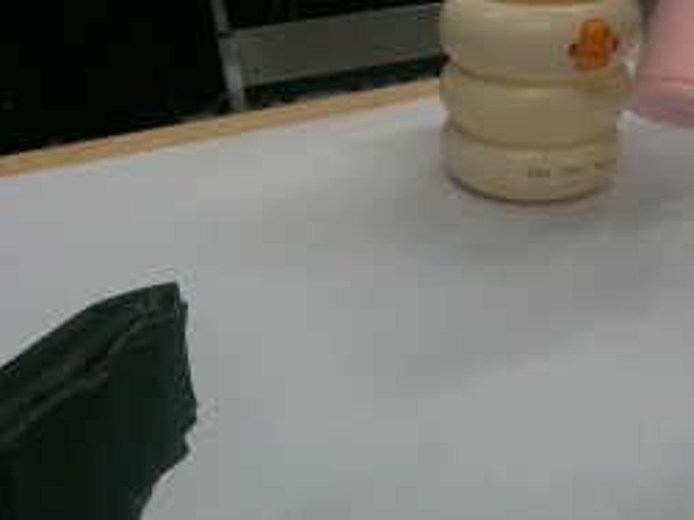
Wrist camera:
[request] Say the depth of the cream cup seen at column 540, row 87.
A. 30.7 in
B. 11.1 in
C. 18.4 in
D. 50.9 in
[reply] B
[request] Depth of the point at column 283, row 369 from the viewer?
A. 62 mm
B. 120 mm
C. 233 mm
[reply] C
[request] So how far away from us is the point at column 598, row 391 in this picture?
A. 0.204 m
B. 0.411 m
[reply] A
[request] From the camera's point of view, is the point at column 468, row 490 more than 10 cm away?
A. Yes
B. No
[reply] A
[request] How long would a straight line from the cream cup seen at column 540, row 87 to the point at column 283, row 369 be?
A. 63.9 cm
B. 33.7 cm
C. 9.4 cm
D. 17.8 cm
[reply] D
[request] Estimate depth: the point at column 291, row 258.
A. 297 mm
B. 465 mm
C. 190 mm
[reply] A
